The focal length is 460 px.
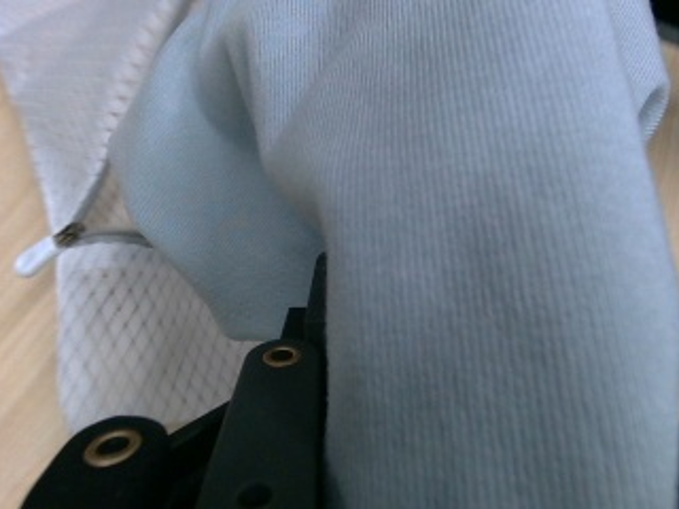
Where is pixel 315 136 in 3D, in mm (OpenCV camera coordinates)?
(-4, -21, 82)

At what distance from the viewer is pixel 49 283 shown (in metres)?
0.219

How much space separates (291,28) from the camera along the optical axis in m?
0.094

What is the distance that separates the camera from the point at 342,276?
6.8cm

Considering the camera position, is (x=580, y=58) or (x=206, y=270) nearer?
(x=580, y=58)

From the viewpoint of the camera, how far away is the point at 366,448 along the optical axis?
2.43 inches

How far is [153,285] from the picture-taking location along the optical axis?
213 millimetres

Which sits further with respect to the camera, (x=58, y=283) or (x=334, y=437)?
(x=58, y=283)

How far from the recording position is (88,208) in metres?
0.224

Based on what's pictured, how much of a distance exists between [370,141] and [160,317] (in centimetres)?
16.6

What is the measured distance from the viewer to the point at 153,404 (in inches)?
7.76

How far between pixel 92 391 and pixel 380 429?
0.178 metres

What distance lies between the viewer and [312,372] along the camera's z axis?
0.079m

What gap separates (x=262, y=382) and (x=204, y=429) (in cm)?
1.3

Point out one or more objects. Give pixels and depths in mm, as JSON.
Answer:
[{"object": "light blue garment", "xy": [467, 211], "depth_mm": 61}]

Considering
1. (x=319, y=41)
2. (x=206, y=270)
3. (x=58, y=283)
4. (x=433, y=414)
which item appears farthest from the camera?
(x=58, y=283)

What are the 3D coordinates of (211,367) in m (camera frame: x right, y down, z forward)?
(-0.056, 0.050, 0.205)

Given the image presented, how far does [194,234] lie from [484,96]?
4.16 inches
